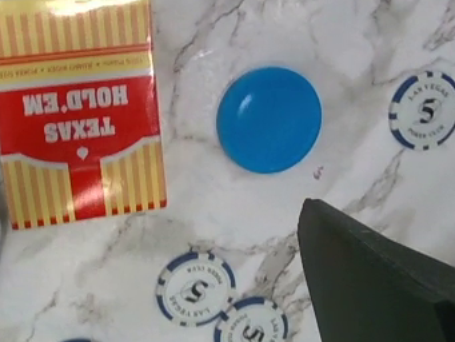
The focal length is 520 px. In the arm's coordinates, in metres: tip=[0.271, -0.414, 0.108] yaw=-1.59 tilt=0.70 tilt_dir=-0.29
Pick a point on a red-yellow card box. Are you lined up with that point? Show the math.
Red-yellow card box: at (76, 106)
Where the gripper would land if it went straight down: (113, 159)
Error right in the picture ~ -0.013 m
Error up in the picture ~ 0.023 m
Picture right, in the arm's axes = (cos(yaw), sin(yaw)) = (cos(-1.59), sin(-1.59)) = (-0.019, -1.000)
Picture up, in the arm's axes = (-sin(yaw), cos(yaw)) = (1.000, -0.019)
Move = error right * picture right + error up * picture up = -0.013 * (-0.019, -1.000) + 0.023 * (1.000, -0.019) = (0.023, 0.013) m
Target = tip + move = (0.271, -0.414) + (0.023, 0.013) = (0.294, -0.401) m
Distance to move = sqrt(0.023**2 + 0.013**2) = 0.026 m
Lined up (within 0.02 m)? 0.026 >= 0.02, so no
